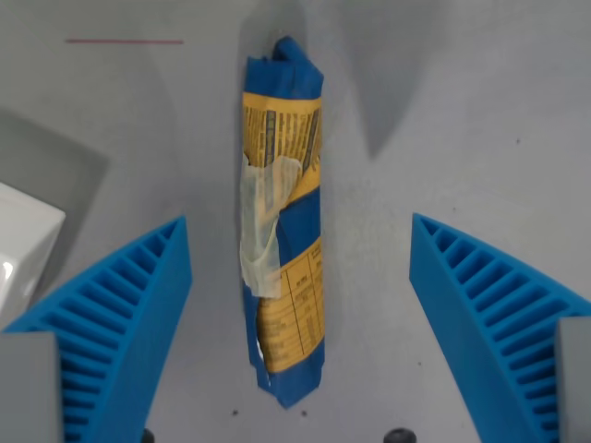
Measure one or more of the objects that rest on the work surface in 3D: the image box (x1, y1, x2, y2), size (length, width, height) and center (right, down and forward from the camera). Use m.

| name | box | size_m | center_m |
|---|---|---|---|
| blue and yellow wrapper | [243, 37, 325, 408] | [0.150, 0.032, 0.037] | [-0.004, 0.005, 0.233] |

